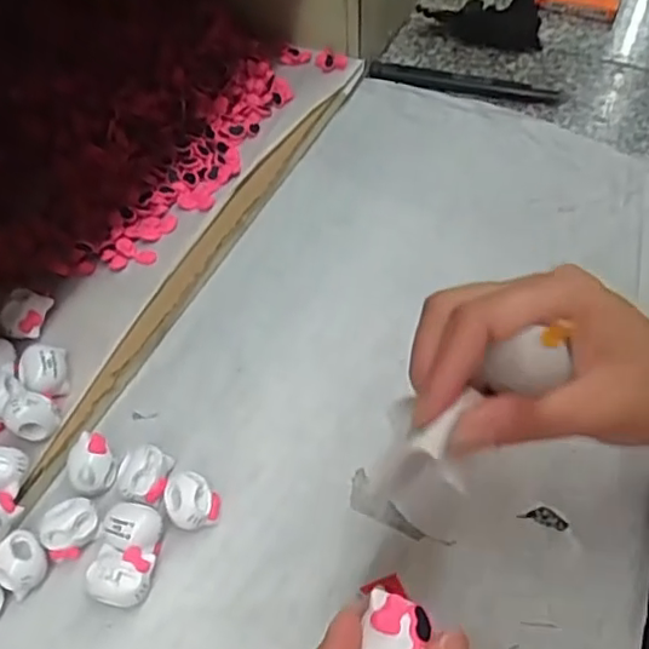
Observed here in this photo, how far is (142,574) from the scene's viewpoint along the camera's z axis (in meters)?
0.28

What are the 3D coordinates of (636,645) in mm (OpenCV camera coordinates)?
(126, 130, 276)

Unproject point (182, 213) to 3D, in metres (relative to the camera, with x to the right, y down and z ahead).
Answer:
(-0.085, -0.066, 0.410)

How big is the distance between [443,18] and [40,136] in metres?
0.33

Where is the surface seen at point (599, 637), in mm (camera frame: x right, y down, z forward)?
(112, 127, 278)

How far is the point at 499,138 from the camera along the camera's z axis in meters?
0.46

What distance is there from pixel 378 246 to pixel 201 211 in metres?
0.11

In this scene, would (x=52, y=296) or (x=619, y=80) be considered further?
(x=619, y=80)

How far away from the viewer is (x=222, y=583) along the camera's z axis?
29.3cm

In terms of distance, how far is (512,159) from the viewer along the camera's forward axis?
448mm

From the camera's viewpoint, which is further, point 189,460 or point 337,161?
point 337,161

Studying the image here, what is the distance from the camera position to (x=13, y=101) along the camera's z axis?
0.43m

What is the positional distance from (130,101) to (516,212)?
25.2 cm

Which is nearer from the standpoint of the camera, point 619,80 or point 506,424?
point 506,424

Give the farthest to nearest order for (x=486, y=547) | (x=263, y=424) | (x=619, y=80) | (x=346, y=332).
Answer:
(x=619, y=80), (x=346, y=332), (x=263, y=424), (x=486, y=547)

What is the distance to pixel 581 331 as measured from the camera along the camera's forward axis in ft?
0.75

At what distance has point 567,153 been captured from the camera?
1.498 ft

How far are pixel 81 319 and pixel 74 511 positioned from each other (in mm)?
110

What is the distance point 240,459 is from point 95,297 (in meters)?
0.13

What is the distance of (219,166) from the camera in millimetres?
431

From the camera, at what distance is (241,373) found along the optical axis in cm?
35.9

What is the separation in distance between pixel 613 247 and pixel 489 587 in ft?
0.71

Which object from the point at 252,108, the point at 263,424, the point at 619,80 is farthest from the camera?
the point at 619,80
